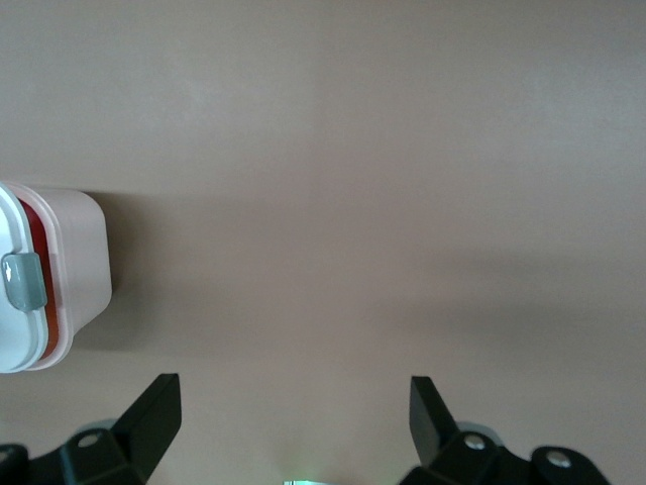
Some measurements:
closer to viewer the clip at pixel (22, 284) vs the box at pixel (76, 254): The clip.
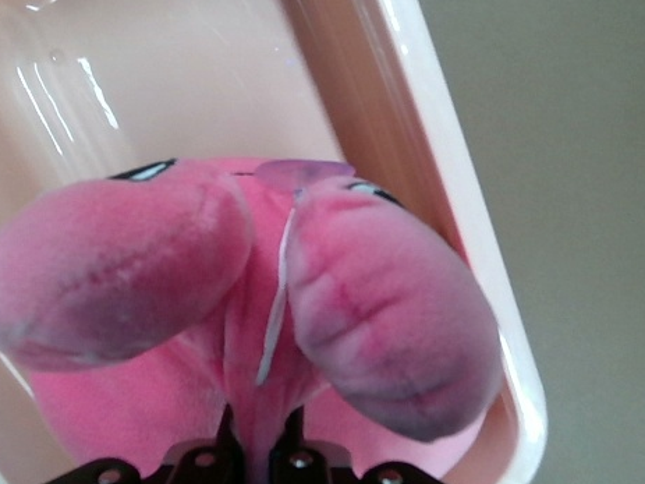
closer to viewer the box at pixel (414, 70) vs the plush at pixel (254, 378): The plush.
